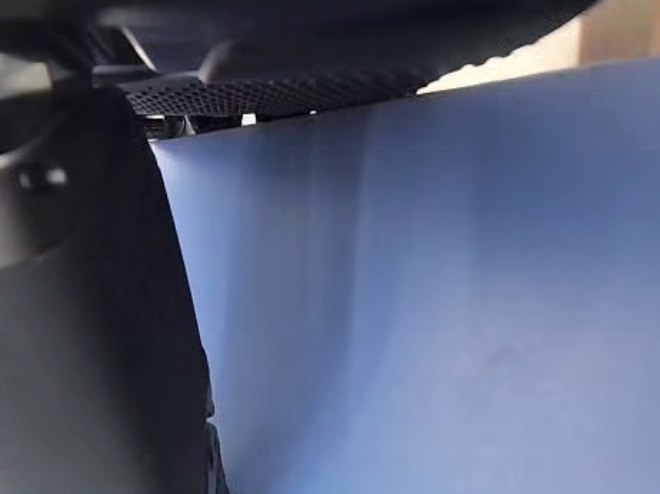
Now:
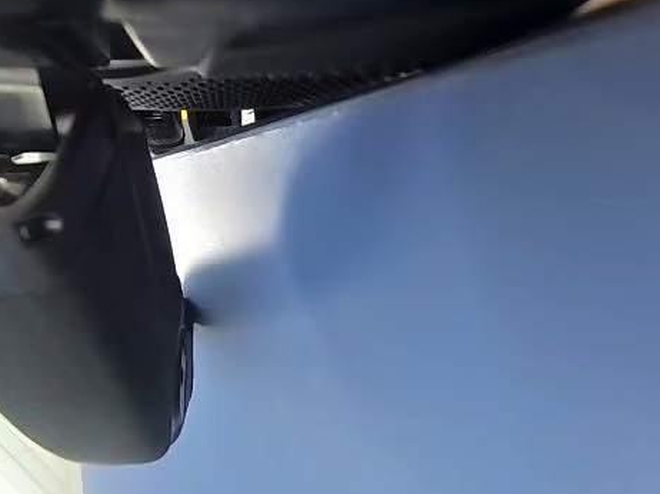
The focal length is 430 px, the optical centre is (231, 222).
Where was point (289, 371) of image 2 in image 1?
out of view
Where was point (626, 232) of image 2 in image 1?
out of view
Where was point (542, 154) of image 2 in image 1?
out of view
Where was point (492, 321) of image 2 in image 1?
out of view
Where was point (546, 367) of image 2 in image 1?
out of view
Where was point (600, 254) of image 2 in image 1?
out of view
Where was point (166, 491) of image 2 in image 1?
out of view
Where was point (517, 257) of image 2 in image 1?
out of view
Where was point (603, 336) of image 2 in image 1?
out of view
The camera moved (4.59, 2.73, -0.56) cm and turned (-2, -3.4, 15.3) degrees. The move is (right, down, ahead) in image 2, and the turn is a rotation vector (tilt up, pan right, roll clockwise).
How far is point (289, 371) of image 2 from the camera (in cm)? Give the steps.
In image 1: out of view, so can't triangulate
Depth ≈ 9.1 cm
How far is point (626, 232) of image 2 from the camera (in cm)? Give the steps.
In image 1: out of view, so can't triangulate
Depth ≈ 5.0 cm
